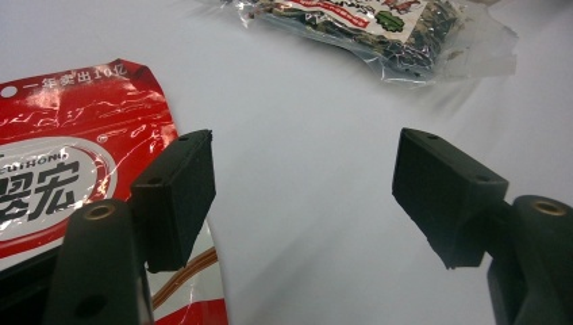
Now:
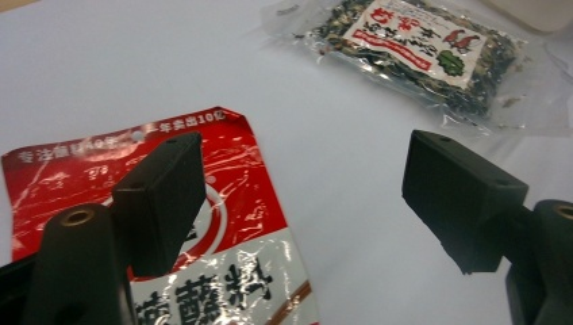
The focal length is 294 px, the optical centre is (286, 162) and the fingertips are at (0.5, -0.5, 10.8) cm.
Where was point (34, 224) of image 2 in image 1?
out of view
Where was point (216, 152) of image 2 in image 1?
[113, 111]
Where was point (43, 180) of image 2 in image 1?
out of view
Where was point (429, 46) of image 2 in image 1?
[366, 7]
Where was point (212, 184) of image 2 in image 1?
[103, 144]
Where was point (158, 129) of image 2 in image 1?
[39, 84]
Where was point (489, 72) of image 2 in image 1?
[431, 30]
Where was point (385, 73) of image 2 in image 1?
[319, 30]
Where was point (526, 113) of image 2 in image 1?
[471, 63]
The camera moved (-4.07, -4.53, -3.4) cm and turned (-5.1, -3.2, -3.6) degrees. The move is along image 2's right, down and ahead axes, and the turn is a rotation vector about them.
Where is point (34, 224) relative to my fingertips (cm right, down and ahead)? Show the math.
Match in image 1: out of view, so can't triangulate
Depth ≈ 17.4 cm
Right of the camera ≈ -15.1 cm
Down from the camera ≈ 3.7 cm
Offset = (right, down, depth) − fingertips = (-15.1, 3.7, 17.4) − (0.5, -0.5, 10.8) = (-15.6, 4.2, 6.6) cm
Between the fingers? no
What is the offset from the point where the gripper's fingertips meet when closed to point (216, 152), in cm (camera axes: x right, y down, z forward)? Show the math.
Match in image 1: (113, 111)
Lens distortion: small
Corrected for the turn = (113, 111) rotated by (5.1, 3.2, 3.6) degrees = (135, 75)
Disparity in x = 135 − 216 = -81 px
Pixels from centre = 135 − 286 = -151 px
Depth = (focal length × move right − pixels from centre × move ahead) / disparity = (294 × (-4.07) − (-151) × (-3.4)) / (-81) = (-1196.58 − 513.4) / (-81) = -1709.98 / (-81) = 21.1 cm
Right of the camera = (x − centre x) × depth / focal length = (216 − 286) × 21.1 / 294 = -5.0 cm
Down from the camera = (y − centre y) × depth / focal length = (152 − 162) × 21.1 / 294 = -0.7 cm
Offset = (right, down, depth) − fingertips = (-5.0, -0.7, 21.1) − (0.5, -0.5, 10.8) = (-5.5, -0.2, 10.3) cm
Between the fingers? no
